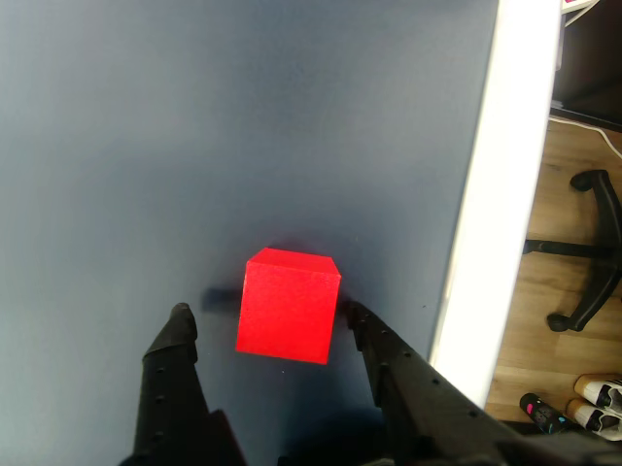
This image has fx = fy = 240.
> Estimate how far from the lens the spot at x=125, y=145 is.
Around 0.122 m.
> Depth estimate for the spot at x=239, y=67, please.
Maybe 0.121 m.
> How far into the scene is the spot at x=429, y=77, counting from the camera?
The depth is 0.125 m.
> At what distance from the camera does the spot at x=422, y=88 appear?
Approximately 0.125 m.
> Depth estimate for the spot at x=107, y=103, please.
Close to 0.120 m.
